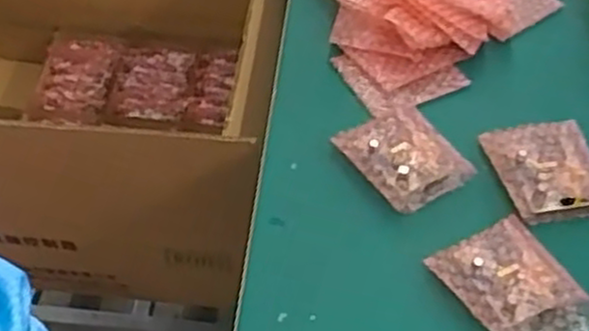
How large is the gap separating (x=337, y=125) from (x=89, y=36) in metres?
0.58

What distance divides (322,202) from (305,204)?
17 millimetres

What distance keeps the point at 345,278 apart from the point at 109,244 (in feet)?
1.36

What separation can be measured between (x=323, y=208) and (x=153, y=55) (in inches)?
21.96

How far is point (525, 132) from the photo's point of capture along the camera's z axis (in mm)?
756

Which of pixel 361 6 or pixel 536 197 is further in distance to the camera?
pixel 361 6

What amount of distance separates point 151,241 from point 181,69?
12.38 inches

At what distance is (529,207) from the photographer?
2.309ft

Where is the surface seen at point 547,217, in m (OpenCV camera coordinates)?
(0.232, 0.048, 0.709)

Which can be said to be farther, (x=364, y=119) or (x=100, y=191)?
(x=100, y=191)

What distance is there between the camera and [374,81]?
0.83 metres

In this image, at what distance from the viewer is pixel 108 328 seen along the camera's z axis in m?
1.44

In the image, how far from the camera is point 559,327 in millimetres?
639

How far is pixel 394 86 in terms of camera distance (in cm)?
82.3

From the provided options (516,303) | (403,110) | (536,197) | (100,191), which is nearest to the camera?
(516,303)

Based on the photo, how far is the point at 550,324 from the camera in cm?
64.1

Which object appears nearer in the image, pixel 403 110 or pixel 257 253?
pixel 257 253

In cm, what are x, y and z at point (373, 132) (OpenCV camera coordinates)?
(7.8, -3.2, 76.0)

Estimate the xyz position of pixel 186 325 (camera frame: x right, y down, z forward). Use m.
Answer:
(-0.202, 0.301, 1.445)

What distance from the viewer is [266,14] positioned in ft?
3.05

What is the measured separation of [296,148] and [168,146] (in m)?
0.14

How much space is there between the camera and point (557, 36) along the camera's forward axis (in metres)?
0.89

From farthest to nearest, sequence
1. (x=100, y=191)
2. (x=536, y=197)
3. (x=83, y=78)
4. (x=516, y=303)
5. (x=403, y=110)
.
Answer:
(x=83, y=78)
(x=100, y=191)
(x=403, y=110)
(x=536, y=197)
(x=516, y=303)
